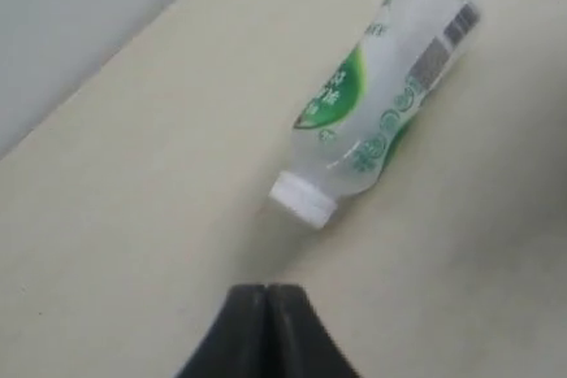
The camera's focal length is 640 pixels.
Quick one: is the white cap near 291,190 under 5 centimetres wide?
yep

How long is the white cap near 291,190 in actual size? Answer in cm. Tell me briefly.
Maybe 4.0 centimetres.

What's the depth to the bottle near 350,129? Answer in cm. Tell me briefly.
Roughly 37.8 centimetres from the viewpoint.

